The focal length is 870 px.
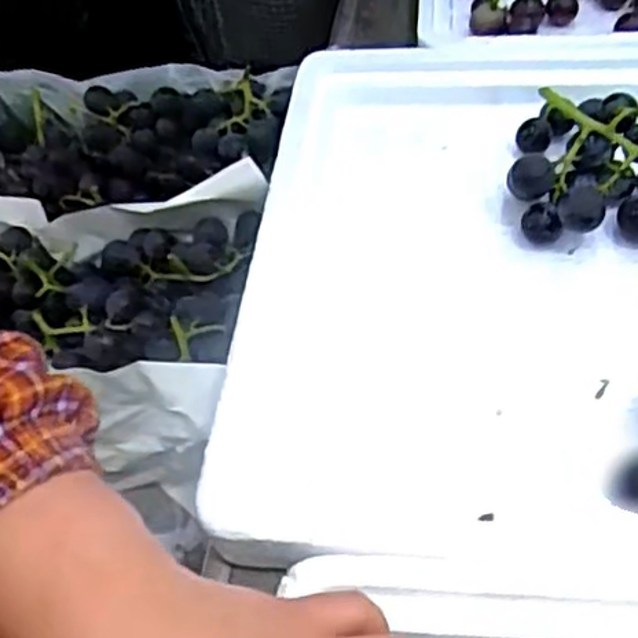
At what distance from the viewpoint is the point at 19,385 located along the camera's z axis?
307mm

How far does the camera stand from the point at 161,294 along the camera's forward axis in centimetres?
68.2

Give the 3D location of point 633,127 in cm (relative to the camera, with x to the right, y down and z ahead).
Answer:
(18.8, -11.5, 49.9)

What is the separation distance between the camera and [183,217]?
686 mm

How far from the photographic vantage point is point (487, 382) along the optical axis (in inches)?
18.38

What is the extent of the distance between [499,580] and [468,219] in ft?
0.817

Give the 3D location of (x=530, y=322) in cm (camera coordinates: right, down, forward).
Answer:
(12.1, 0.2, 49.1)

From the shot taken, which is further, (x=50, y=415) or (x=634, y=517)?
(x=634, y=517)

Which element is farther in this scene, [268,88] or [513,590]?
[268,88]

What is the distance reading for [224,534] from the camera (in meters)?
0.408

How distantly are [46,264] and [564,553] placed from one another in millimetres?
484

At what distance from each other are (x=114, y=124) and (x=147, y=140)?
0.105ft

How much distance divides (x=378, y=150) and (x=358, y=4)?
222 millimetres

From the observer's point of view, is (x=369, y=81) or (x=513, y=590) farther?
(x=369, y=81)

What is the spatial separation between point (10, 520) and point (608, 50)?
1.584ft

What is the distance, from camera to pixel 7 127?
2.692 ft

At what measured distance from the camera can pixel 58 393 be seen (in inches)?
12.84

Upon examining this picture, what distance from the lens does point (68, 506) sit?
0.985 feet

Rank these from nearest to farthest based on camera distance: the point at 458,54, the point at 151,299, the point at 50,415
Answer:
the point at 50,415, the point at 458,54, the point at 151,299

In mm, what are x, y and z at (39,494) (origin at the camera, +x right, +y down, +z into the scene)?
(-91, 57, 298)

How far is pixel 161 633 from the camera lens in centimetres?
28.9

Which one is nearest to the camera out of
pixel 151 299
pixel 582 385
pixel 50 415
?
pixel 50 415

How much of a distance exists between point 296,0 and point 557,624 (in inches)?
24.92
